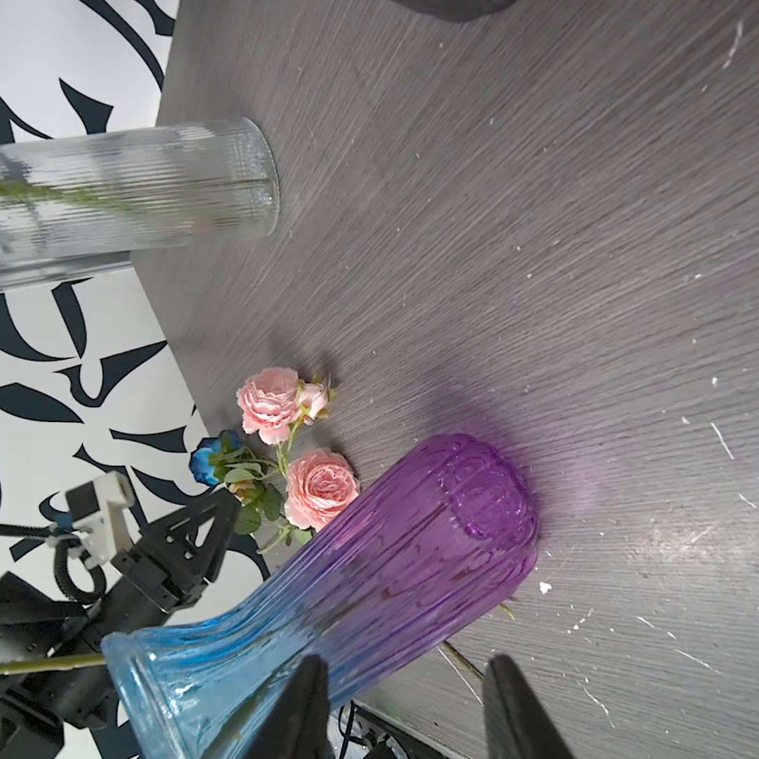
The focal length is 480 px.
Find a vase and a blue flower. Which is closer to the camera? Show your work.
Vase: pixel (200, 700), depth ≈ 18.6 cm
Blue flower: pixel (219, 444), depth ≈ 66.5 cm
Depths: 18.6 < 66.5
Answer: vase
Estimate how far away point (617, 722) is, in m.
0.30
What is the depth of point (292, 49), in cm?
32.4
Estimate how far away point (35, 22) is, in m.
0.42
